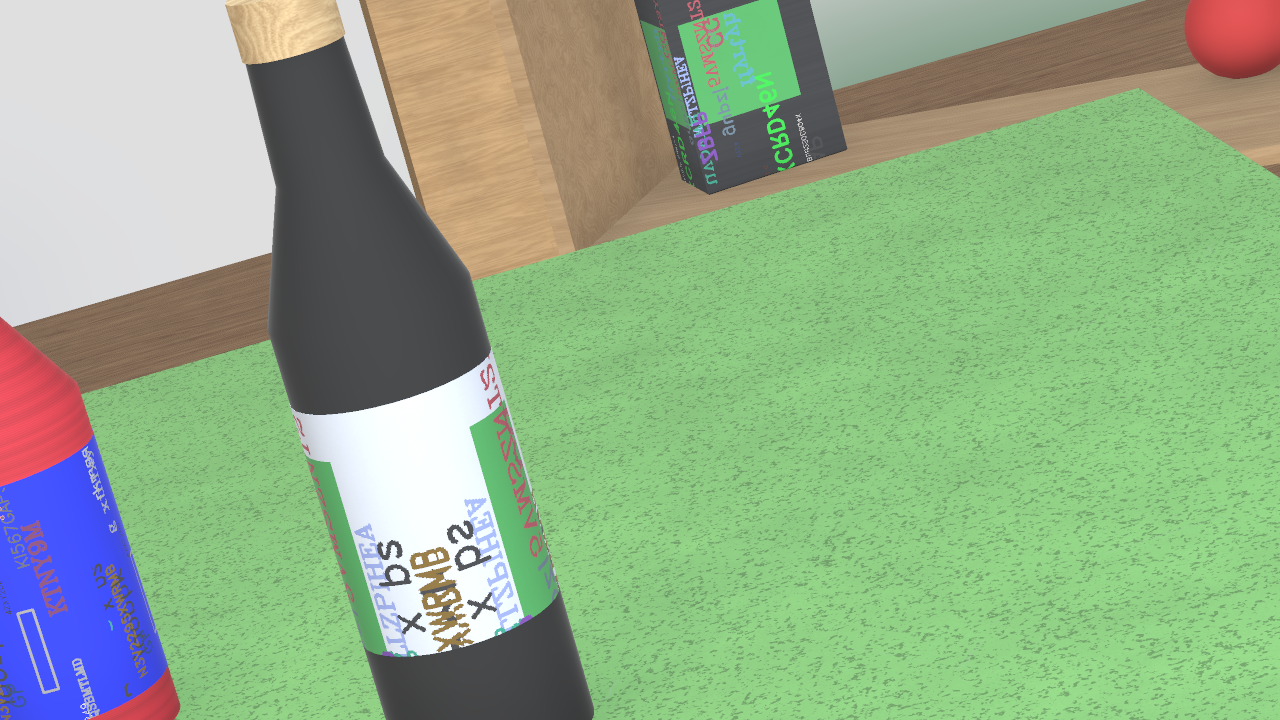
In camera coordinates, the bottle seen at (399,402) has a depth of 1.00 m.
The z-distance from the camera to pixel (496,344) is 1.48 m.
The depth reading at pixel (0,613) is 1.11 m.
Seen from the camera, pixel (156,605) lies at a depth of 1.27 m.
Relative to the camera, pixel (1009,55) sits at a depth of 5.23 m.
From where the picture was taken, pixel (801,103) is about 2.32 m away.
